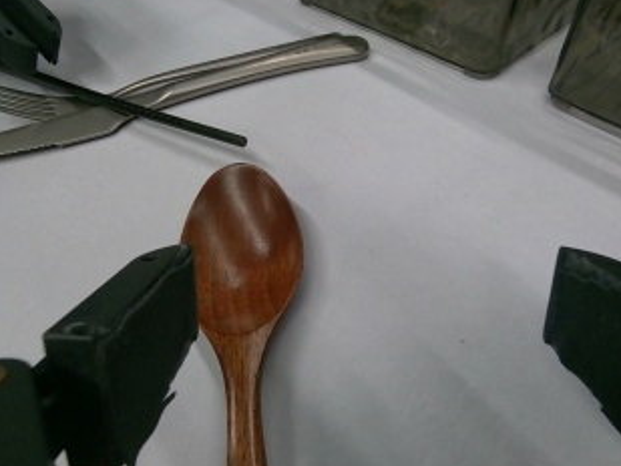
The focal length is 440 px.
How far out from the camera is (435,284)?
141 millimetres

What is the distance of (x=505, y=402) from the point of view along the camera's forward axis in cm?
11.5

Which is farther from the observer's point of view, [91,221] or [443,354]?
[91,221]

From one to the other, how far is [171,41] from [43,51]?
2.79 inches

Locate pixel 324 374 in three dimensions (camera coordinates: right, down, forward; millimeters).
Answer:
(4, 41, 127)

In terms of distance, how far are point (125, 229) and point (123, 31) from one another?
0.181 metres

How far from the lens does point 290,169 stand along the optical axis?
0.184 m

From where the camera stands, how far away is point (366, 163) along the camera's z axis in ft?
0.594

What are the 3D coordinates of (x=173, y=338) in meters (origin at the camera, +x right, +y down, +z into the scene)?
(-0.024, 0.018, 0.076)

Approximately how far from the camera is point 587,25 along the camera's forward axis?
16.0cm

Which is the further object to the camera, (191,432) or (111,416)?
(191,432)

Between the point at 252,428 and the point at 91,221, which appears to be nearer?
the point at 252,428

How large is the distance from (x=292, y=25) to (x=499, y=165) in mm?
162

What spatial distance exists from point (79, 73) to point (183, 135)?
10.3 centimetres

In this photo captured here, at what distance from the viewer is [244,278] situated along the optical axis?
0.134 meters

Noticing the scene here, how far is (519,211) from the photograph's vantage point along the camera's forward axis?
0.509 feet

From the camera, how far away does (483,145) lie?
180 mm
